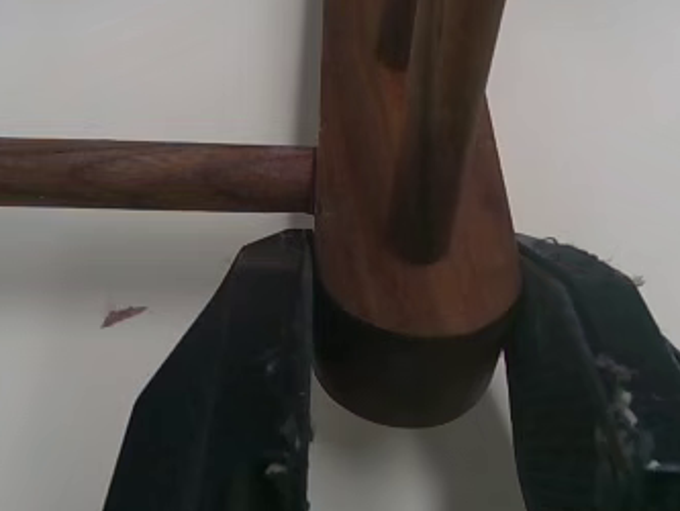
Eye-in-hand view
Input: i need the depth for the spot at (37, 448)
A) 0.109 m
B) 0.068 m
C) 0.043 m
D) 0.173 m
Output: A
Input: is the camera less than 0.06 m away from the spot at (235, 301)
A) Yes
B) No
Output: B
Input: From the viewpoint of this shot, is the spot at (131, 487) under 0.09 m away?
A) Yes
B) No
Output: A
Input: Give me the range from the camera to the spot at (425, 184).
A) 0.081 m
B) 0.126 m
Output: A
